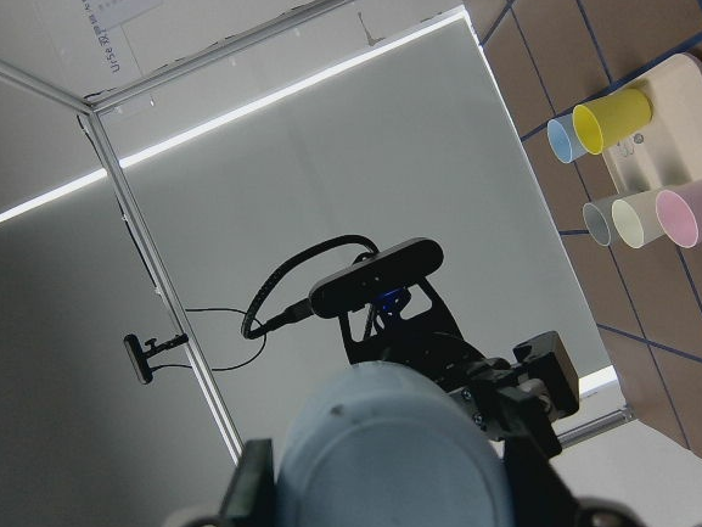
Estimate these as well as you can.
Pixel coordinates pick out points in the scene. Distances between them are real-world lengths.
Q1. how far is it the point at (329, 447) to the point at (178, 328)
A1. Approximately 1.35 m

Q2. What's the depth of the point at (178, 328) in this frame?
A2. Approximately 1.41 m

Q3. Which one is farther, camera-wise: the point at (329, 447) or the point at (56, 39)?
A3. The point at (56, 39)

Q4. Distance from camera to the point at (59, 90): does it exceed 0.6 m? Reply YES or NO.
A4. YES

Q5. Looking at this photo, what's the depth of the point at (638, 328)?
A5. Approximately 1.15 m

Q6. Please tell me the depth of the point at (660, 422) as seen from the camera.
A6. Approximately 1.24 m

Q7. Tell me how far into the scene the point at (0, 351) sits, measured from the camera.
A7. Approximately 2.46 m

